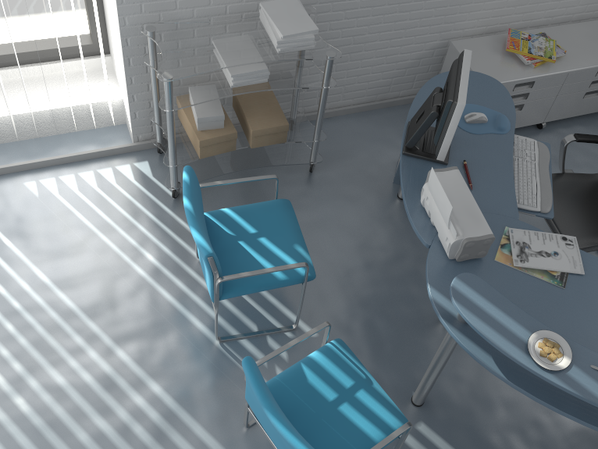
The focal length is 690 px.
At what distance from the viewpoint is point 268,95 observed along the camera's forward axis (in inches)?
149

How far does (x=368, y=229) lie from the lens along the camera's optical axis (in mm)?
3822

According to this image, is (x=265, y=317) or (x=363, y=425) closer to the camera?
(x=363, y=425)

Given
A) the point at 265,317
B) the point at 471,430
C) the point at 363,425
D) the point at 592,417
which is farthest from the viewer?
the point at 265,317

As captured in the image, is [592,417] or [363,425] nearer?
[592,417]

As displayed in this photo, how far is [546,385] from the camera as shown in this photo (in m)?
2.47

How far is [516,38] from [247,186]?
1.86m

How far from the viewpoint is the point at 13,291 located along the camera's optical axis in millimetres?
3358

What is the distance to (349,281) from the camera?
3.59 meters

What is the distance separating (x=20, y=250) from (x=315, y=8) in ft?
6.42

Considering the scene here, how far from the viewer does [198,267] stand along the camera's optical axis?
355 centimetres

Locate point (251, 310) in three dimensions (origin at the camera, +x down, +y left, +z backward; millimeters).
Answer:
(424, 233, -3421)

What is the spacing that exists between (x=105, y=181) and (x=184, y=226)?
53 cm

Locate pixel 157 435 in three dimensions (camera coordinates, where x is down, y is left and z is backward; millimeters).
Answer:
(908, 610, -2986)

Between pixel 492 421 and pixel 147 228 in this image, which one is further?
pixel 147 228

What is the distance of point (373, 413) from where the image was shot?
2.71 meters

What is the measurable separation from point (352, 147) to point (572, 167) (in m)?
1.41

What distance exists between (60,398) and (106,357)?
263 mm

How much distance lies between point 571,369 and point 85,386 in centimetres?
204

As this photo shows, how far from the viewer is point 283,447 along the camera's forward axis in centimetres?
254

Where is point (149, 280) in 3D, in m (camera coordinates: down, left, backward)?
(0.28, 0.74, -3.47)

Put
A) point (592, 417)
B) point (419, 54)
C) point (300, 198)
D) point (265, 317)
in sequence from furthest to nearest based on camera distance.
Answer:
1. point (419, 54)
2. point (300, 198)
3. point (265, 317)
4. point (592, 417)

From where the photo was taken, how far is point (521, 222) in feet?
9.67
